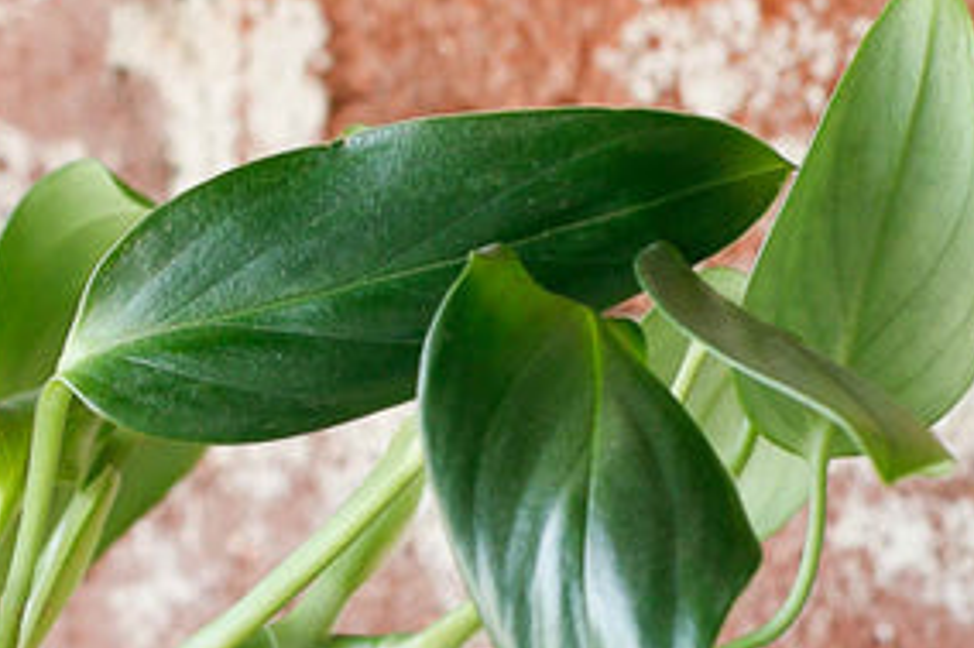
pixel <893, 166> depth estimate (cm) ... 74.0
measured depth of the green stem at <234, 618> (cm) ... 76.6
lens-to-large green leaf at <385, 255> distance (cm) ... 71.8
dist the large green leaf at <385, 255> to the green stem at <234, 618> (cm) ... 7.2
